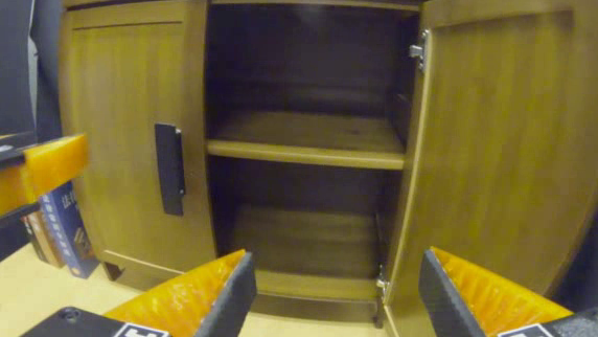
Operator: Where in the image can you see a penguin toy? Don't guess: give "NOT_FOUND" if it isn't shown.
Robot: NOT_FOUND
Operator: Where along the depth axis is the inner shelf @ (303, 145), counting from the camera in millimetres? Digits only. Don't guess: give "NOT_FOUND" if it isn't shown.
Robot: 447
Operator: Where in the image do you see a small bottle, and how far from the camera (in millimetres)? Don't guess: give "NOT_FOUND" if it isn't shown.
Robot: NOT_FOUND
